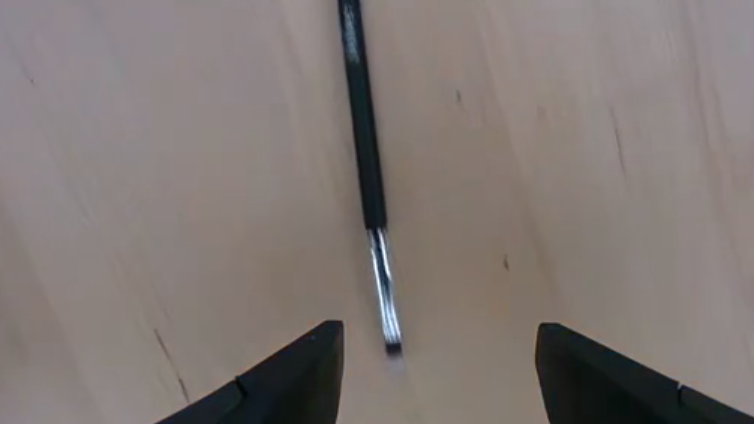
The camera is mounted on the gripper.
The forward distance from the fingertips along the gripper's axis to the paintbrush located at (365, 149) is 1.4 inches.
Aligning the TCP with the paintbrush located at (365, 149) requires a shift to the left.
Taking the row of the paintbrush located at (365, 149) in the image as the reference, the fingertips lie below it.
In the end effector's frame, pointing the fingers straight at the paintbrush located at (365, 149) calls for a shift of 0.7 inches left and 1.5 inches up.
